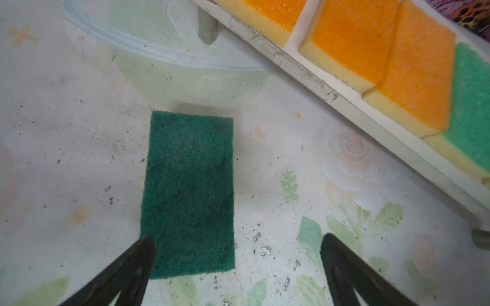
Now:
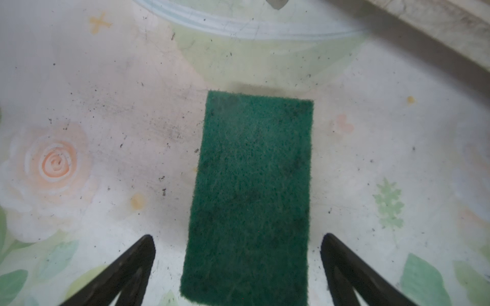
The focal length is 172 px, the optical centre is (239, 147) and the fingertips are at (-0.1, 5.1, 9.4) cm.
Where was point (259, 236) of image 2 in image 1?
[198, 217]
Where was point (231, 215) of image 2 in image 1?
[176, 206]
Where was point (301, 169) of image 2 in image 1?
[226, 166]
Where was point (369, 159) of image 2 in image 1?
[276, 156]
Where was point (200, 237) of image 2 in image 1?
[150, 227]
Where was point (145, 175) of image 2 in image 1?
[89, 188]
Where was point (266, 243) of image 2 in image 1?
[203, 221]
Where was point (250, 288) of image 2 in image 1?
[193, 256]
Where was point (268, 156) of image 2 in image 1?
[202, 159]
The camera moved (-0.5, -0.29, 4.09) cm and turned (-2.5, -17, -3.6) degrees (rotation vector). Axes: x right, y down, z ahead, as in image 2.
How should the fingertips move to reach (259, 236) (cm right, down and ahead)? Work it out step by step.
Same point in image 1: (198, 217)
Lens distortion: small
Corrected for the turn = (198, 217) rotated by (2.5, 17, 3.6) degrees = (246, 206)
Parallax in y = 206 - 236 = -30 px
Pixels from centre = 206 - 147 = 59 px
Depth = (focal length * move down - pixels from centre * move ahead) / parallax = (172 * (-0.29) - 59 * 4.09) / (-30) = (-49.88 - 241.31) / (-30) = -291.19 / (-30) = 9.7 cm
Right of the camera ≈ 1.2 cm
Down from the camera ≈ 4.7 cm
Offset = (right, down, depth) - fingertips = (1.2, 4.7, 9.7) - (-0.1, 5.1, 9.4) = (1.3, -0.4, 0.3) cm
Between the fingers? yes
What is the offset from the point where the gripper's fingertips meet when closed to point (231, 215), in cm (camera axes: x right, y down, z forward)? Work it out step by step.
Same point in image 1: (176, 206)
Lens distortion: small
Corrected for the turn = (176, 206) rotated by (2.5, 17, 3.6) degrees = (227, 192)
Parallax in y = 192 - 215 = -23 px
Pixels from centre = 192 - 147 = 45 px
Depth = (focal length * move down - pixels from centre * move ahead) / parallax = (172 * (-0.29) - 45 * 4.09) / (-23) = (-49.88 - 184.05) / (-23) = -233.93 / (-23) = 10.2 cm
Right of the camera ≈ -0.4 cm
Down from the camera ≈ 3.8 cm
Offset = (right, down, depth) - fingertips = (-0.4, 3.8, 10.2) - (-0.1, 5.1, 9.4) = (-0.3, -1.3, 0.8) cm
Between the fingers? maybe
